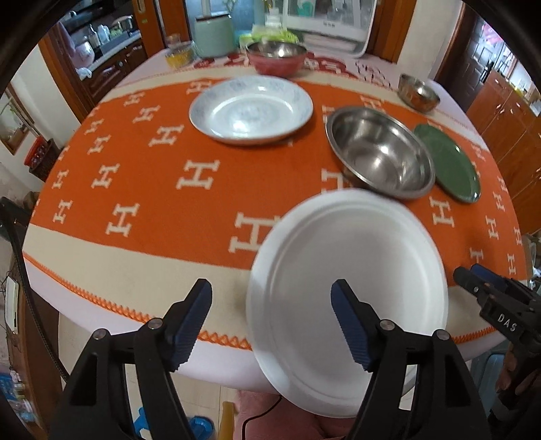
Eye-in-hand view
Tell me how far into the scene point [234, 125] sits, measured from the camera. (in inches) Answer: 10.6in
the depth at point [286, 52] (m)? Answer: 0.317m
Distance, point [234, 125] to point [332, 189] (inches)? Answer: 6.5in
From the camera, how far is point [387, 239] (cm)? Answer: 19.9cm
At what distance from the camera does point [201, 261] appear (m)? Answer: 0.198m
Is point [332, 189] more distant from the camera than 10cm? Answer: yes
